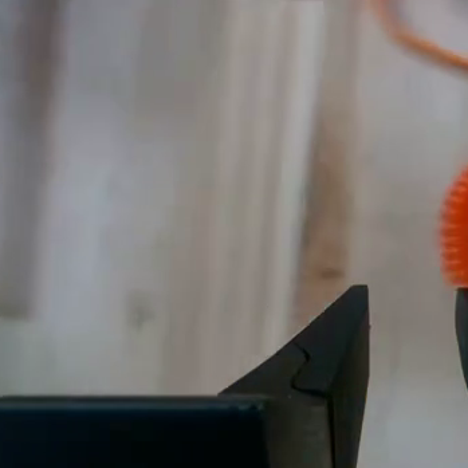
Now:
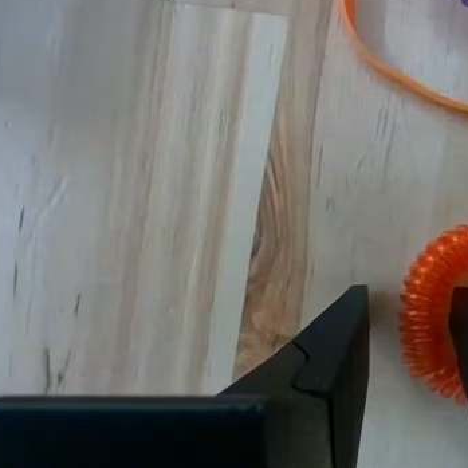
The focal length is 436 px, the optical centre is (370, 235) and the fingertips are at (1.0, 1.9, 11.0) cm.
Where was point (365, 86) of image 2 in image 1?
[395, 58]
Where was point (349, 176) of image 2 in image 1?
[384, 134]
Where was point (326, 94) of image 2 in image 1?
[361, 65]
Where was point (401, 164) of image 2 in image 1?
[426, 118]
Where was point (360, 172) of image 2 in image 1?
[392, 129]
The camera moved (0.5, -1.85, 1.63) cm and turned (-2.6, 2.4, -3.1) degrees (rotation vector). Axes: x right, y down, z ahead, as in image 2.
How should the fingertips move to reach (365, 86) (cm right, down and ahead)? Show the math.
Same point in image 1: (395, 58)
Lens distortion: small
Without the rotation = (395, 58) rotated by (2.6, -2.4, 3.1) degrees = (387, 36)
Parallax in y = 36 - 86 = -50 px
Pixels from centre = 36 - 235 = -199 px
Depth = (focal length * move down - pixels from centre * move ahead) / parallax = (436 * (-1.85) - (-199) * 1.63) / (-50) = (-806.6 - (-324.37)) / (-50) = -482.23 / (-50) = 9.6 cm
Right of the camera = (x - centre x) * depth / focal length = (365 - 370) * 9.6 / 436 = -0.1 cm
Down from the camera = (y - centre y) * depth / focal length = (86 - 235) * 9.6 / 436 = -3.3 cm
From the fingertips = (right, down, depth) - fingertips = (-0.1, -3.3, 9.6) - (1.0, 1.9, 11.0) = (-1.1, -5.2, -1.4) cm
Between the fingers? no
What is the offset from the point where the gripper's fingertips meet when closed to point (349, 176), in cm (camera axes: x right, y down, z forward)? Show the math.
Same point in image 1: (384, 134)
Lens distortion: small
Without the rotation = (384, 134) rotated by (2.6, -2.4, 3.1) degrees = (372, 113)
Parallax in y = 113 - 176 = -63 px
Pixels from centre = 113 - 235 = -122 px
Depth = (focal length * move down - pixels from centre * move ahead) / parallax = (436 * (-1.85) - (-122) * 1.63) / (-63) = (-806.6 - (-198.86)) / (-63) = -607.74 / (-63) = 9.6 cm
Right of the camera = (x - centre x) * depth / focal length = (349 - 370) * 9.6 / 436 = -0.5 cm
Down from the camera = (y - centre y) * depth / focal length = (176 - 235) * 9.6 / 436 = -1.3 cm
From the fingertips = (right, down, depth) - fingertips = (-0.5, -1.3, 9.6) - (1.0, 1.9, 11.0) = (-1.5, -3.2, -1.4) cm
Between the fingers? no
